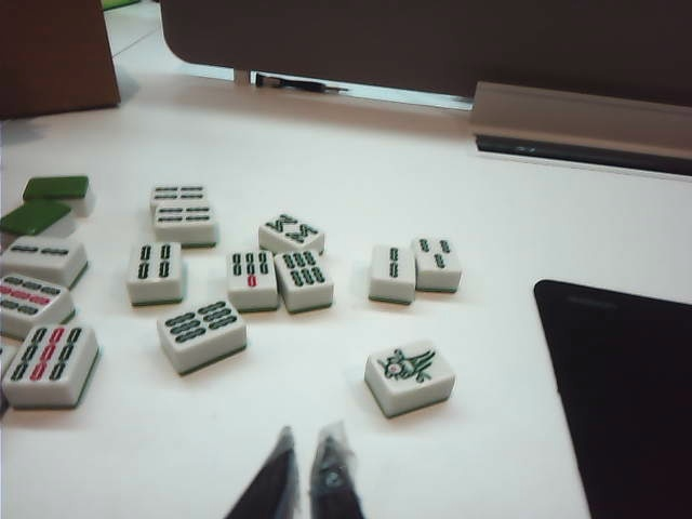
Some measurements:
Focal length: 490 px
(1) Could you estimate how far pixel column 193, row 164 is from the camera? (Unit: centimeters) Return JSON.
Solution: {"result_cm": 51}
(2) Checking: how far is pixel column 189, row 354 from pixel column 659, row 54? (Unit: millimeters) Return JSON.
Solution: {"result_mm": 683}
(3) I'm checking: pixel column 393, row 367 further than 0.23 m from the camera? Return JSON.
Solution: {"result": true}
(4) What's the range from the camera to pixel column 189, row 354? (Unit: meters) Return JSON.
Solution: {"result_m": 0.29}
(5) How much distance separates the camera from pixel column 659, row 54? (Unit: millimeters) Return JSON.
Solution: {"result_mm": 637}
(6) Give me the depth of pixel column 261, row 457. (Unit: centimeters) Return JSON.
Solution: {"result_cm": 26}
